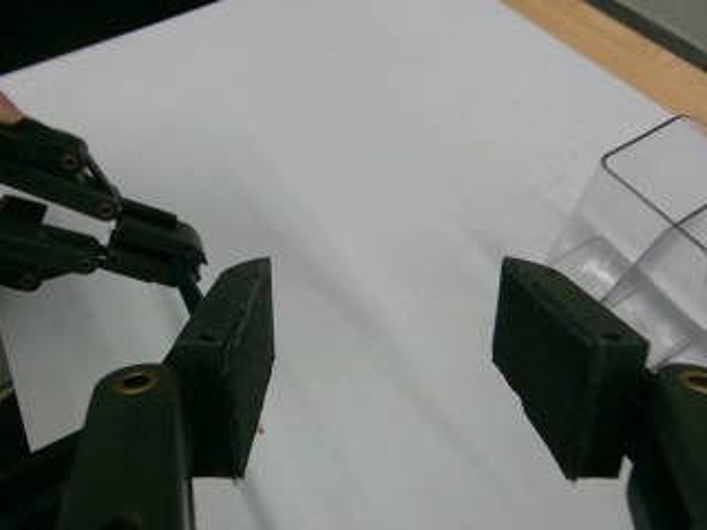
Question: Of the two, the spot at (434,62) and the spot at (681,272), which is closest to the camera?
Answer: The spot at (681,272)

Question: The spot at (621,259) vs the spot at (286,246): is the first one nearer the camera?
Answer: Yes

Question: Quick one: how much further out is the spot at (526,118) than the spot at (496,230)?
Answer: 5.6 centimeters

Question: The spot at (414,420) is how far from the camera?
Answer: 25.8 centimeters

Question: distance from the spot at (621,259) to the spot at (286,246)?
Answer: 19.5 centimeters

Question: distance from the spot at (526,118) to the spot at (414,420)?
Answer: 25.5 centimeters

